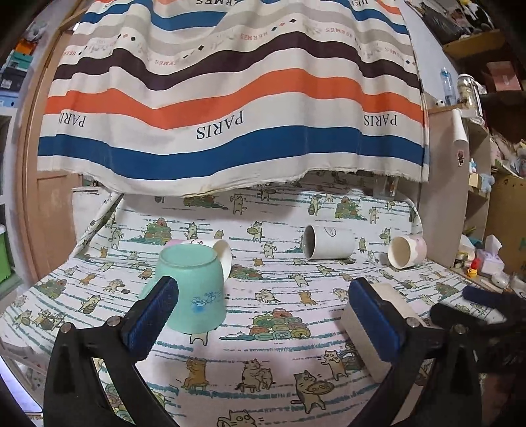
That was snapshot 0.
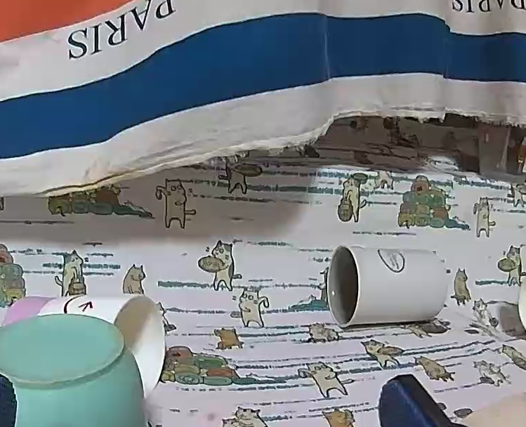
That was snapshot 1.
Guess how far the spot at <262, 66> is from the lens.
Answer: The spot at <262, 66> sits about 33.9 cm away.
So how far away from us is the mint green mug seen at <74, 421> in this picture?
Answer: 14.9 cm from the camera.
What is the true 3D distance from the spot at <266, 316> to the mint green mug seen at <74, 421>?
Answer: About 29.5 cm, straight-line.
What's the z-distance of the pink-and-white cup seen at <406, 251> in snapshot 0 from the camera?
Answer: Maybe 39.6 cm.
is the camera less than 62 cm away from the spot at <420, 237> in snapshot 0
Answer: yes
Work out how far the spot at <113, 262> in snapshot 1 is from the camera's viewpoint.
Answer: 42.3 cm, roughly.
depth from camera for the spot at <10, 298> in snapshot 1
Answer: 38.6 cm.
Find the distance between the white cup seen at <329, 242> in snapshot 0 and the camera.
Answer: Roughly 43.0 cm.
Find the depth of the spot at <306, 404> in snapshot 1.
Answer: Somewhere near 28.8 cm.
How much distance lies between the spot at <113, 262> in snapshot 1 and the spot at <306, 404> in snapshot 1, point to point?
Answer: Best guess: 24.7 cm.
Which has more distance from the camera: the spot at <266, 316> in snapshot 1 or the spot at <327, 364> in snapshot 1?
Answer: The spot at <266, 316> in snapshot 1 lies farther out.
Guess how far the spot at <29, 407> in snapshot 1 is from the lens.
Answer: Close to 14.2 cm.
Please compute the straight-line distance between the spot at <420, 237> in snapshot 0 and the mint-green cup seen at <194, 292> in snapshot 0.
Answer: That's roughly 52.3 cm.
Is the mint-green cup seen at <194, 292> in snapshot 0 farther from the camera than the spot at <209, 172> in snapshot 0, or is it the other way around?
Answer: It would be the spot at <209, 172> in snapshot 0.
